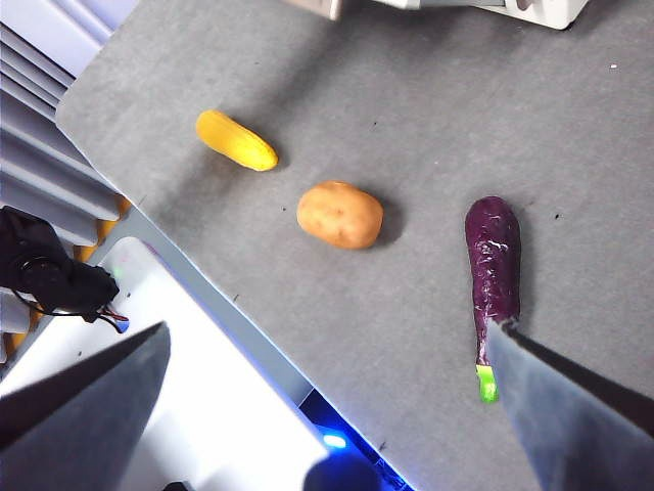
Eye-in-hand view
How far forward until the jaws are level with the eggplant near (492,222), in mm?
251 mm
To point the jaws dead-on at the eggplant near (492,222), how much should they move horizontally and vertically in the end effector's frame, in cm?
13 cm right, 5 cm down
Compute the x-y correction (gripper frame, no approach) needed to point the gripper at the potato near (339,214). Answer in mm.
5 mm right, 57 mm down
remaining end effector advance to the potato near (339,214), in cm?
30 cm
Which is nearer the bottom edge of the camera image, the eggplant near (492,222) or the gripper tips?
the gripper tips
